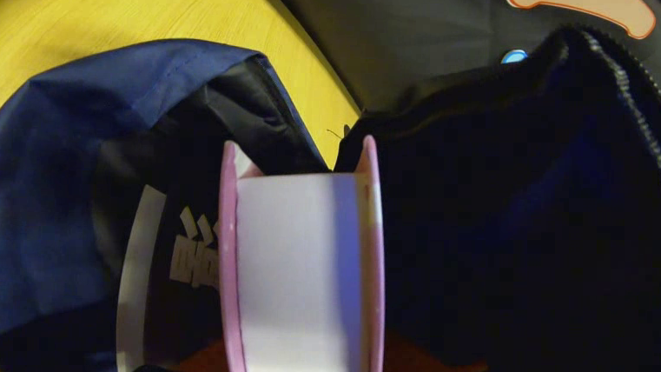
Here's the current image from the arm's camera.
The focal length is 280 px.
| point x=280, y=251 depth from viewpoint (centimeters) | 5.9 |
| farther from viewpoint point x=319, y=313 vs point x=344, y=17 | point x=344, y=17 |
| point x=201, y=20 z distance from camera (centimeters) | 18.5 |
